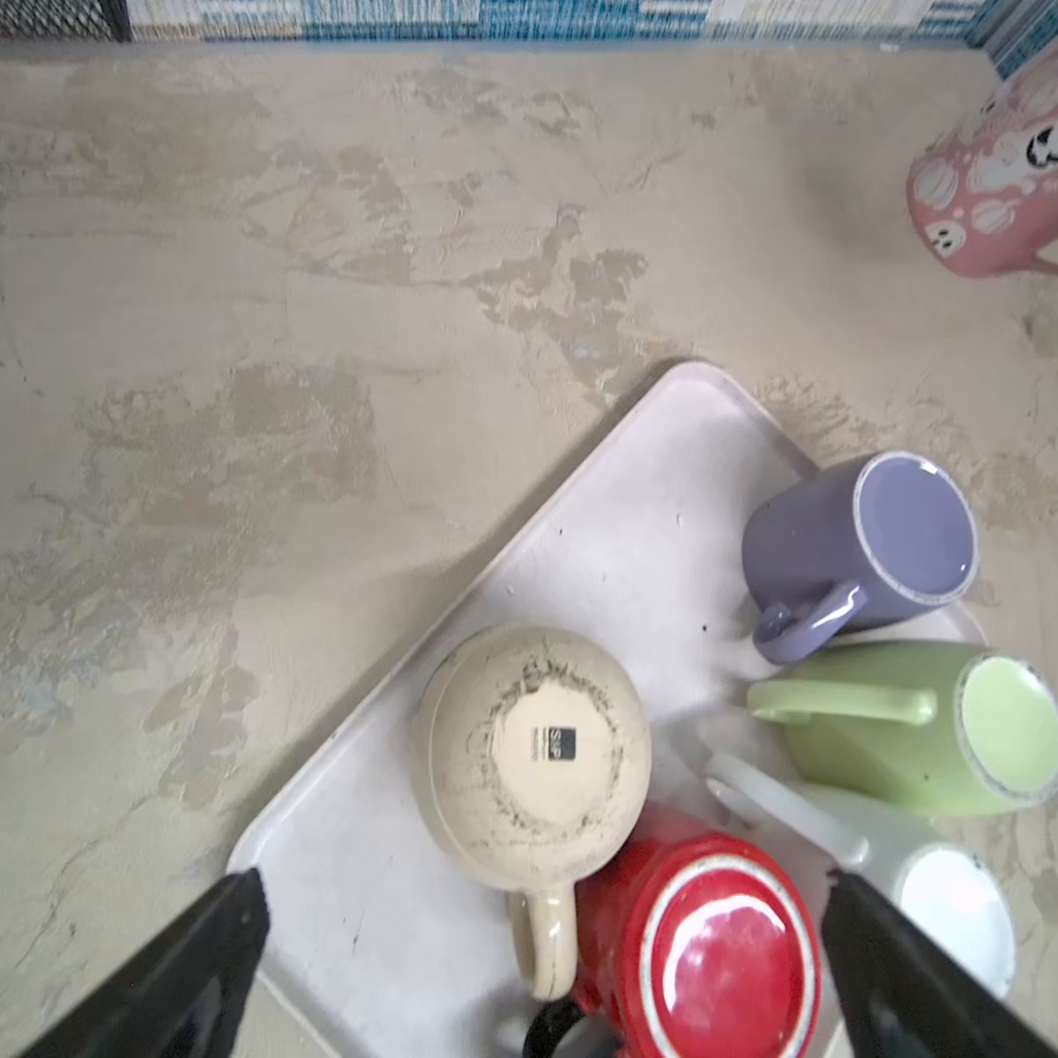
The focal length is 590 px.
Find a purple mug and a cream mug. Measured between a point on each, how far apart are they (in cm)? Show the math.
Purple mug: pixel (863, 541), depth ≈ 27.9 cm
Cream mug: pixel (528, 725), depth ≈ 21.7 cm
Gap across the image ≈ 16.8 cm
Depth gap = 27.9 - 21.7 = 6.2 cm
Straight-line distance = √(gap across the image² + depth gap²) = √(16.8² + 6.2²) = 17.9 cm
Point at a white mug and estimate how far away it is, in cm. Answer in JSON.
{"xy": [887, 846], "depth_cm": 23.3}
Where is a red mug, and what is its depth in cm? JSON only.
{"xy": [698, 942], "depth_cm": 21.3}
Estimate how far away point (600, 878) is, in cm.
23.8
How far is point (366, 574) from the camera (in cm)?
31.0
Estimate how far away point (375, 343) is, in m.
0.350
